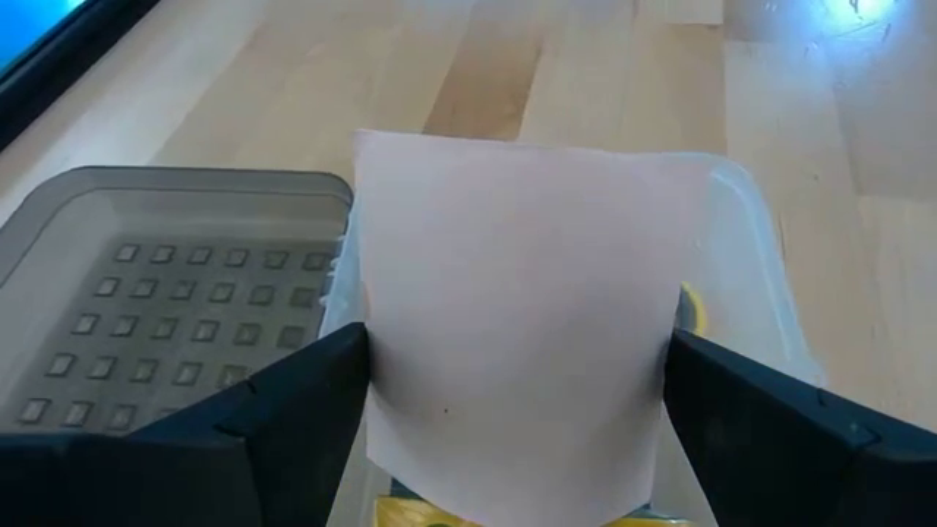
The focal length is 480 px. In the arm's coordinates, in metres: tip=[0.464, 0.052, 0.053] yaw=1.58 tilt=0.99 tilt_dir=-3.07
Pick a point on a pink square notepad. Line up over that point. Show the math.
Pink square notepad: at (511, 316)
Where the gripper would land: (516, 350)
Offset right in the image ≈ 0.000 m
Offset up in the image ≈ -0.005 m (as if seen from straight overhead; perspective puts the point's pixel above the landing spot)
Image right, in the arm's axes = (cos(yaw), sin(yaw)) = (cos(1.58), sin(1.58)) = (-0.009, 1.000)
Image up, in the arm's axes = (-sin(yaw), cos(yaw)) = (-1.000, -0.009)
Move = offset right × image right + offset up × image up = 0.000 × (-0.009, 1.000) + (-0.005) × (-1.000, -0.009) = (0.005, 0.000) m
New position = tip + move = (0.464, 0.052) + (0.005, 0.000) = (0.469, 0.052) m
Distance to move = √(0.005² + 0.000²) = 0.005 m
Lined up already (within 0.02 m)? 0.005 < 0.02, so yes
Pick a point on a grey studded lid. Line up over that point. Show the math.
Grey studded lid: at (174, 293)
Where the gripper would land: (516, 350)
Offset right in the image ≈ -0.139 m
Offset up in the image ≈ 0.057 m
Image right, in the arm's axes = (cos(yaw), sin(yaw)) = (cos(1.58), sin(1.58)) = (-0.009, 1.000)
Image up, in the arm's axes = (-sin(yaw), cos(yaw)) = (-1.000, -0.009)
Move = offset right × image right + offset up × image up = -0.139 × (-0.009, 1.000) + 0.057 × (-1.000, -0.009) = (-0.056, -0.140) m
New position = tip + move = (0.464, 0.052) + (-0.056, -0.140) = (0.408, -0.088) m
Distance to move = √((-0.056)² + (-0.140)²) = 0.151 m
Lined up already (within 0.02 m)? 0.151 ≥ 0.02, so no
